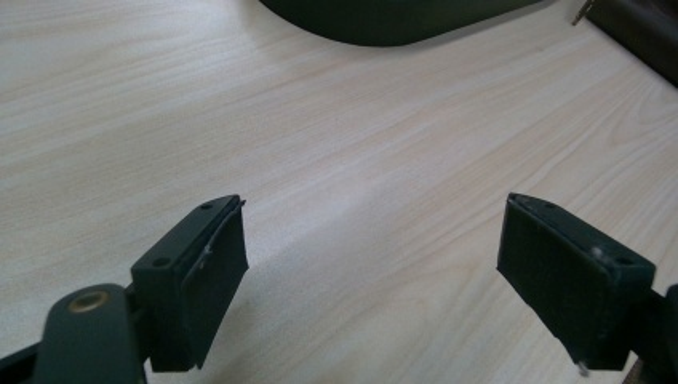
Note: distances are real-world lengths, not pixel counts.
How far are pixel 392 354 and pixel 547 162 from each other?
138 millimetres

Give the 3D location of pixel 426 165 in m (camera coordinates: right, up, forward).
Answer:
(0.043, 0.012, 0.168)

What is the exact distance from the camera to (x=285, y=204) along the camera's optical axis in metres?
0.142

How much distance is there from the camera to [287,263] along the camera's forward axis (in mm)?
130

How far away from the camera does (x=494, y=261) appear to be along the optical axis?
0.495 ft

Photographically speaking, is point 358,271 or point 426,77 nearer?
point 358,271

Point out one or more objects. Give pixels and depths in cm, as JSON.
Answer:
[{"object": "black oval tray", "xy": [384, 16], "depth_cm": 18.4}]

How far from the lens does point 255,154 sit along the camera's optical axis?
0.150 m

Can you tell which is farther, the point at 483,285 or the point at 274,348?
the point at 483,285

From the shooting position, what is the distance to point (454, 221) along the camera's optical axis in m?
0.156

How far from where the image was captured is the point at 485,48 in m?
0.228

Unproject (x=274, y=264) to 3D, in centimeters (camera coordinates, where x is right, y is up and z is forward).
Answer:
(-2.3, -2.7, 12.9)

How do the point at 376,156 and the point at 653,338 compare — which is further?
the point at 376,156

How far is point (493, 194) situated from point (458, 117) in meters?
0.048

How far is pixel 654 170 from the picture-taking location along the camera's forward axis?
0.679 ft

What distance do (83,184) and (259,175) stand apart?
0.064 meters

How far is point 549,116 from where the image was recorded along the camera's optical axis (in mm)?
209

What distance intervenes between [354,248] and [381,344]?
37mm
